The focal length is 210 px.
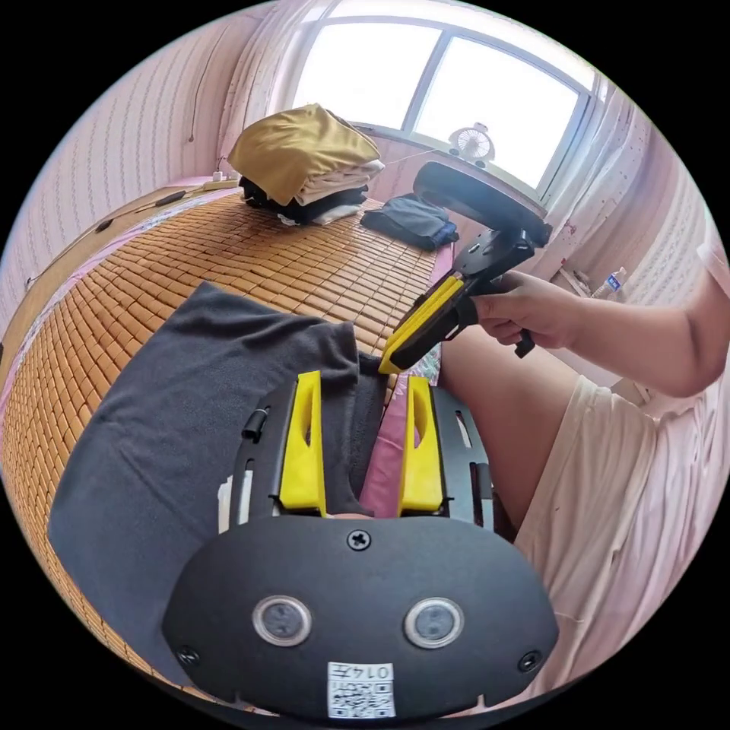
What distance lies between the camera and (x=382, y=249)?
0.640m

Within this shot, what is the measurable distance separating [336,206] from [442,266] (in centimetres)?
47.5

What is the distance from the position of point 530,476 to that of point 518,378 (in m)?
0.156

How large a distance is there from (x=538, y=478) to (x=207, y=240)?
3.105 feet

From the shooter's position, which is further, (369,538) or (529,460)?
(529,460)

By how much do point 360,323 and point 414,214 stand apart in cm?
66.0

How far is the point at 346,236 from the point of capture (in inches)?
25.06

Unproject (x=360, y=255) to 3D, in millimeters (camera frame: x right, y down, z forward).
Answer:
(-23, -341, 577)

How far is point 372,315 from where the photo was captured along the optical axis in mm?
433

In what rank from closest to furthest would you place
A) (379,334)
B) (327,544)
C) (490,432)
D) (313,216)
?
(327,544) → (490,432) → (379,334) → (313,216)

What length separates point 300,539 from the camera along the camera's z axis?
0.145 ft

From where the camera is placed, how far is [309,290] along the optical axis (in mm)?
429

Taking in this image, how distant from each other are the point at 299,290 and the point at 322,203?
45.6cm

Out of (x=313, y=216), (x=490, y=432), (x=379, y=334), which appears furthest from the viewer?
(x=313, y=216)

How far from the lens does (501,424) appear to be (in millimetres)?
286

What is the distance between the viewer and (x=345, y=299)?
440 mm

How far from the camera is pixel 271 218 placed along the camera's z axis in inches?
24.47

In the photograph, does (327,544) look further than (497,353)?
No

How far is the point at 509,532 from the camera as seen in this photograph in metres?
0.214

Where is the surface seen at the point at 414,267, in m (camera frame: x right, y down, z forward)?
(0.143, -0.327, 0.616)

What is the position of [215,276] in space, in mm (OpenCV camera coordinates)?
(-354, -220, 390)

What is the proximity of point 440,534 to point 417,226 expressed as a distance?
910 mm
